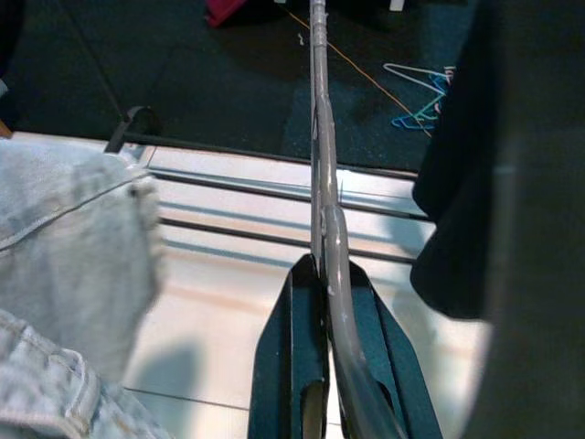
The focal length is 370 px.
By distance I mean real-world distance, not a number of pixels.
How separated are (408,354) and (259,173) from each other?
94.3cm

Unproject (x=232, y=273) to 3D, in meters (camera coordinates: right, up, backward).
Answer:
(-0.136, -0.133, -0.852)

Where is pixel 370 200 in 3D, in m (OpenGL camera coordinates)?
(0.201, 0.036, -0.952)

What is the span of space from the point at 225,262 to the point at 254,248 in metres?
0.075

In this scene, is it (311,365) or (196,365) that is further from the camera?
(196,365)

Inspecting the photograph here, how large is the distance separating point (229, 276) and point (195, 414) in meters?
0.284

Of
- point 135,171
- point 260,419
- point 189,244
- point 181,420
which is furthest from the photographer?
point 189,244

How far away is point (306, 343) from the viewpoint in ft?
0.240

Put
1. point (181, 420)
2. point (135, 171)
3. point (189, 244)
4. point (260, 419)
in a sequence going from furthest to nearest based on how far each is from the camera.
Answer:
point (189, 244) > point (181, 420) > point (135, 171) > point (260, 419)

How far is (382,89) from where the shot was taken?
1.162m

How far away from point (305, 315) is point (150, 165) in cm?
103.7

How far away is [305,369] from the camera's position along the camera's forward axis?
0.227 ft

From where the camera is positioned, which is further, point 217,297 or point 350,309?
point 217,297

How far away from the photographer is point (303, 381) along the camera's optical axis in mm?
68

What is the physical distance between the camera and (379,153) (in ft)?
3.348

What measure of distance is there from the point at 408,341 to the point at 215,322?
0.782 meters

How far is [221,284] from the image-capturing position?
840 mm

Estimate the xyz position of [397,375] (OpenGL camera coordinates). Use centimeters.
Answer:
(1.9, -3.0, -6.9)

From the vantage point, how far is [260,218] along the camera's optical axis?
0.926 metres

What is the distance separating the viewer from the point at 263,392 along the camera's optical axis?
66mm

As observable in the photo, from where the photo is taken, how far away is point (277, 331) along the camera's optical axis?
0.249ft

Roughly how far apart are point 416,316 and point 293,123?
0.622 metres

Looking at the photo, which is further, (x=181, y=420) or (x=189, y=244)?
(x=189, y=244)
